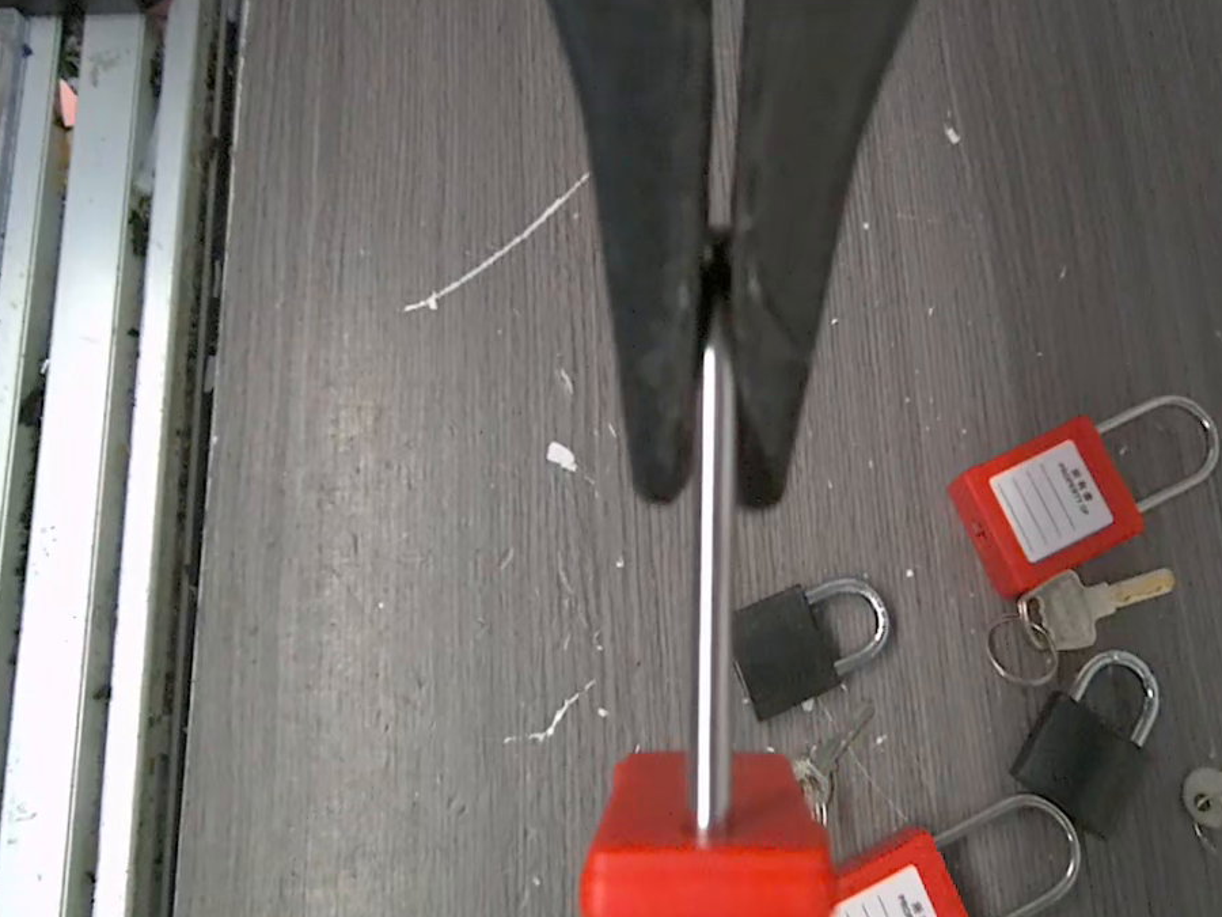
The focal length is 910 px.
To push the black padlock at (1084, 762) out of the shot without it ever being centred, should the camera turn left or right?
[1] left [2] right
[1] left
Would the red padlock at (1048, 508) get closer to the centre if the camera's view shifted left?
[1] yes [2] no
[2] no
